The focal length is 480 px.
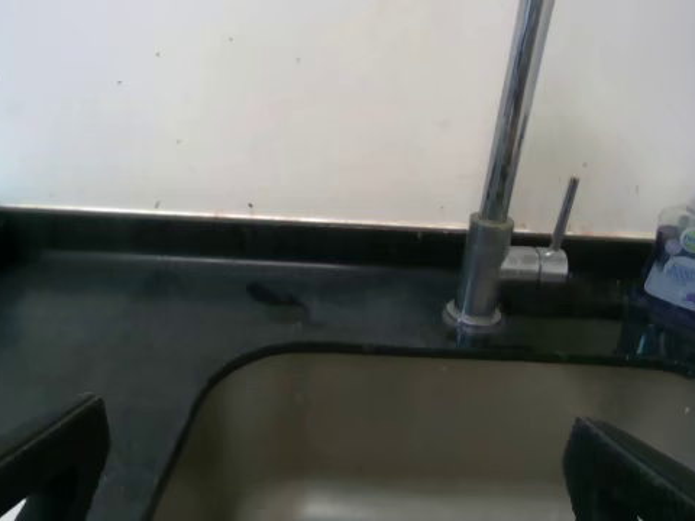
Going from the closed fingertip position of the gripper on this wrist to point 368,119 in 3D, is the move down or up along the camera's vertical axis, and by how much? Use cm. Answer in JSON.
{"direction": "up", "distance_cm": 17.5}

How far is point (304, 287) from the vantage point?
0.474 m

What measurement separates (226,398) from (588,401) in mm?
307

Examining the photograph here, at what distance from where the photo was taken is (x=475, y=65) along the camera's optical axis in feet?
1.476

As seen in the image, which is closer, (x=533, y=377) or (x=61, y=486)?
(x=61, y=486)

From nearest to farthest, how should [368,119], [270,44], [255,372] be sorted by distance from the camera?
[255,372] < [270,44] < [368,119]

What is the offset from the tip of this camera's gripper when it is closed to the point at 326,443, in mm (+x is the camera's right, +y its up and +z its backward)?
(-17, -131, -332)

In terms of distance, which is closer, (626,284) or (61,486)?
(61,486)

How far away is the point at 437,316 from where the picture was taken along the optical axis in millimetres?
441

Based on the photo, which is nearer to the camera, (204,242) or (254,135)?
(254,135)

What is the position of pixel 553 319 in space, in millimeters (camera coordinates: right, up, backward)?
(195, -55, -451)

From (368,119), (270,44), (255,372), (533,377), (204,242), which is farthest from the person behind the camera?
(204,242)

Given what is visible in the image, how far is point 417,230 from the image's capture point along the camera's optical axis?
1.657ft

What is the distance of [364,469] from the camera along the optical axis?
444 millimetres

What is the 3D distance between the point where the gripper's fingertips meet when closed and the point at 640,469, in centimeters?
5.3

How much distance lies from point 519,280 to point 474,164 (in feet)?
0.453

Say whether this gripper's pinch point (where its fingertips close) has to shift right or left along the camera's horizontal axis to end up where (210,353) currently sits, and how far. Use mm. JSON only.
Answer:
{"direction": "left", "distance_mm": 106}

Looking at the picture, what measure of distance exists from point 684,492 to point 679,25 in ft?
1.704

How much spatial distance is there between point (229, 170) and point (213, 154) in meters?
0.022

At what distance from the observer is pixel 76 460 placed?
8.3 cm

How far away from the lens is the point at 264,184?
49.8 centimetres

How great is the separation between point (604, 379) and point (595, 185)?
0.690ft

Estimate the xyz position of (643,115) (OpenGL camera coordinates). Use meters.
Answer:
(0.293, 0.144, -0.475)

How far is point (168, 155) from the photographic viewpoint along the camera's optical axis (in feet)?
1.594

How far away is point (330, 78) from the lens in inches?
17.90

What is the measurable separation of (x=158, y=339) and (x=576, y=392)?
0.357 metres

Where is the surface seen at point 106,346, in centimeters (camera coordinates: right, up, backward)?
(-19.4, -6.9, -37.5)
